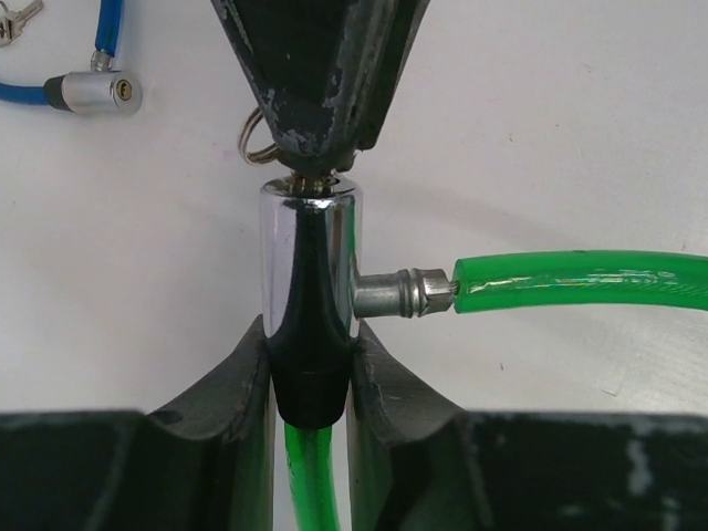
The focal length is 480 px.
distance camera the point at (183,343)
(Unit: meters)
Looks like 0.266 m.
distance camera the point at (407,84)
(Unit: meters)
Looks like 0.235 m.
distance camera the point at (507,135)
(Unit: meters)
Looks like 0.220 m.
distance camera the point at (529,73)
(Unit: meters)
Looks like 0.219 m.
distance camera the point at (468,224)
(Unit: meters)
Looks like 0.223 m.
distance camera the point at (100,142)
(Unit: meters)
Looks like 0.290 m.
